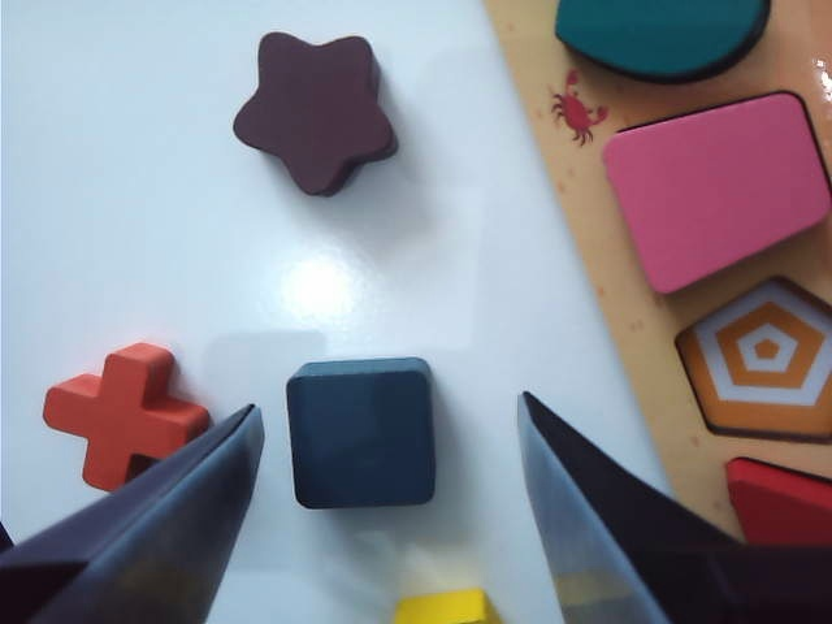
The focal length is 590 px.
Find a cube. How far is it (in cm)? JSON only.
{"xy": [362, 430], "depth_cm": 13.4}
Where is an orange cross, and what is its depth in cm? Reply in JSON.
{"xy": [125, 414], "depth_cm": 13.6}
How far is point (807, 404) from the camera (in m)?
0.12
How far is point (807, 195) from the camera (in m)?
0.10
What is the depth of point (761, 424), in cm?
12.7
